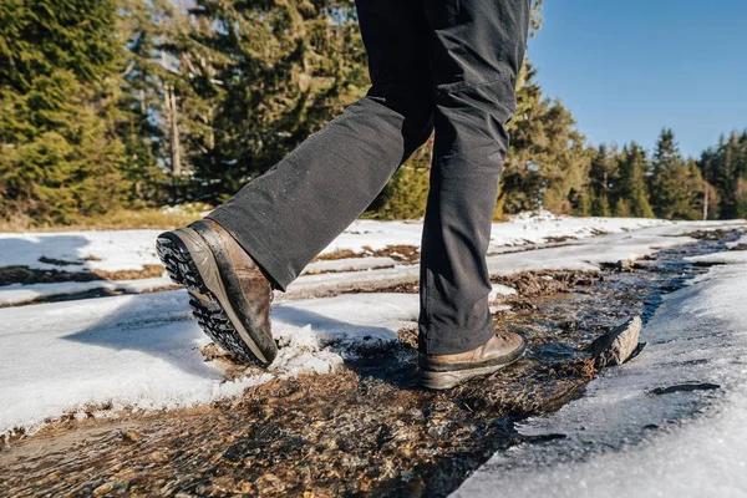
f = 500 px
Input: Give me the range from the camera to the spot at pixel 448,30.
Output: around 90 centimetres
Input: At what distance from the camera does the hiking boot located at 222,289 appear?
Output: around 83 centimetres
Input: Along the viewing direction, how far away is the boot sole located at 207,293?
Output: around 83 centimetres
